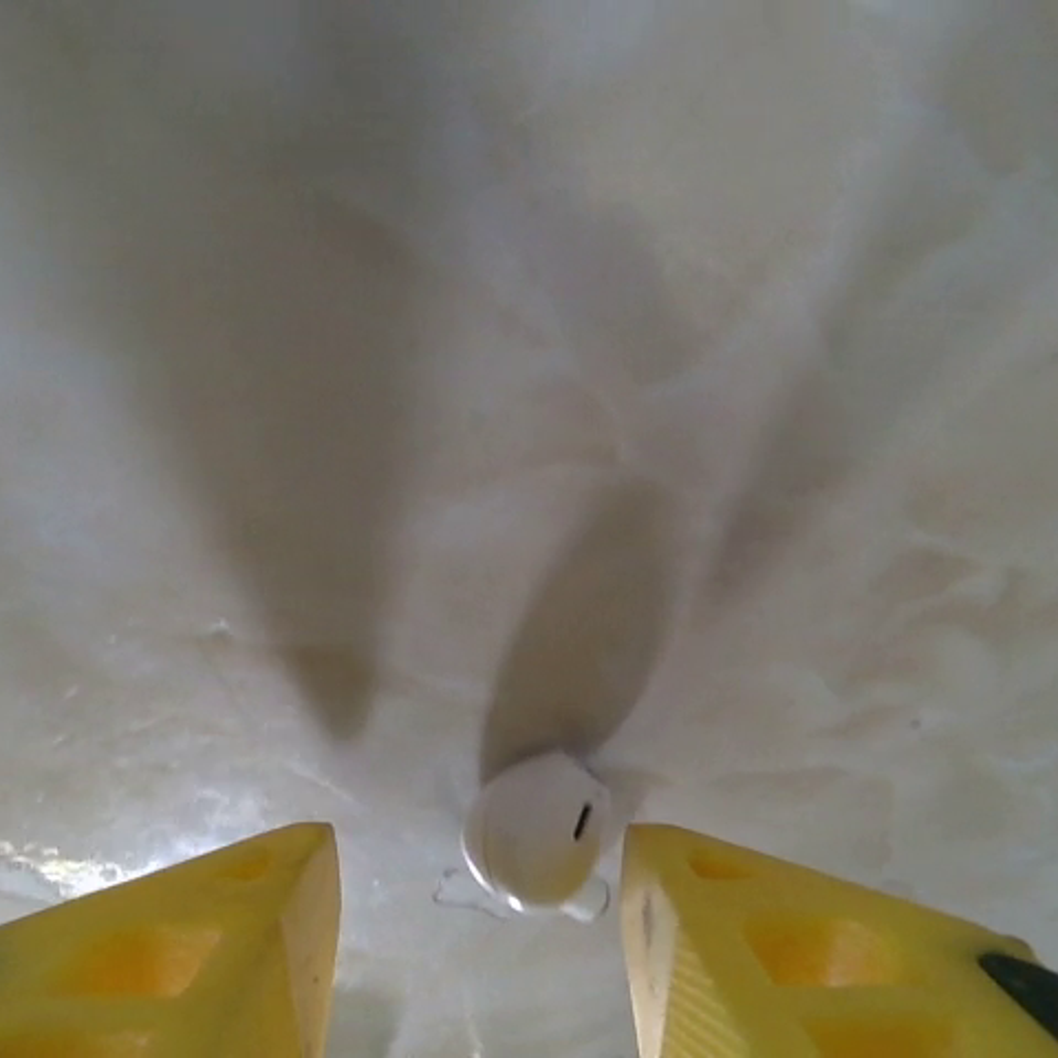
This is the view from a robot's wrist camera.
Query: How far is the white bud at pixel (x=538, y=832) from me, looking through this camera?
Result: Around 9.2 centimetres.
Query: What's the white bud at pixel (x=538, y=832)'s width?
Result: Around 1.5 centimetres.
